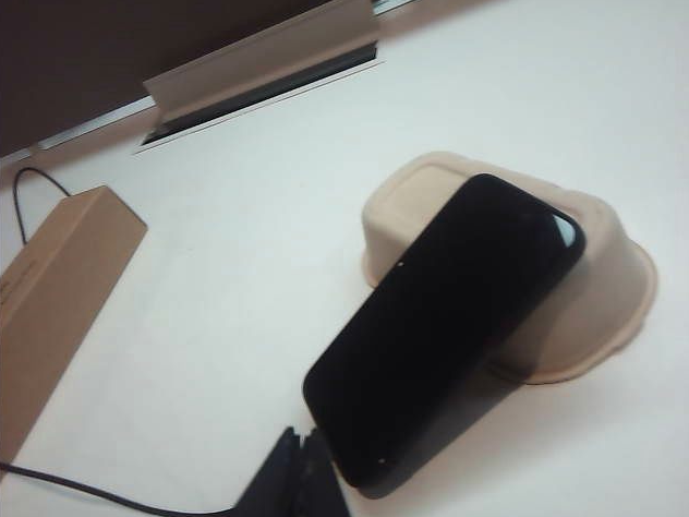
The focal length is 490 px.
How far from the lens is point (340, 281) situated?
368 mm

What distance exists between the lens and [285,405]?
31.3 centimetres

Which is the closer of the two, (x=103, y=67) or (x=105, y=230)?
(x=105, y=230)

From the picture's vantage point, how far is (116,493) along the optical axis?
1.051 ft

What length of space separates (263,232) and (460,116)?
0.209m

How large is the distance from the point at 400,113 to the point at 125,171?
0.407 metres

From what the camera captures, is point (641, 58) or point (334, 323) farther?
point (641, 58)

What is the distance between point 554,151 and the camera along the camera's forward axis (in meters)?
0.368

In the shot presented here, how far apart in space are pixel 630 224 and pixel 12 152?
1.028m

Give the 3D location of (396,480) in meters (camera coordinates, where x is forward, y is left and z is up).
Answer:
(0.253, -0.026, -0.113)

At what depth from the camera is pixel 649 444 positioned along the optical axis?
218 mm

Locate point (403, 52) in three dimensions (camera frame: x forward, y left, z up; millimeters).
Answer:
(586, -70, 243)

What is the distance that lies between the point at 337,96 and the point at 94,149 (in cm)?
45.7

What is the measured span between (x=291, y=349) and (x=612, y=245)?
0.206 meters

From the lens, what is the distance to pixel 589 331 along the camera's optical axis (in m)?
0.246

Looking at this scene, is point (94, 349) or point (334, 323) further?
point (94, 349)

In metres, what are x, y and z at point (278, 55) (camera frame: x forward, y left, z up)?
(0.709, 0.094, 0.290)

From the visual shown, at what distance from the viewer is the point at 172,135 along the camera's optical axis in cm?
70.7

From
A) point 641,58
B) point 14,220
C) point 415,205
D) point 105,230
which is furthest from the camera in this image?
point 14,220

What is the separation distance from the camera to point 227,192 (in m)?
0.532

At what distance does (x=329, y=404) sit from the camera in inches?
10.50

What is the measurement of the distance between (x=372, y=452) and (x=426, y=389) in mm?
40

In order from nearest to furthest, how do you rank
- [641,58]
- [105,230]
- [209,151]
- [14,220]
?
[641,58]
[105,230]
[209,151]
[14,220]
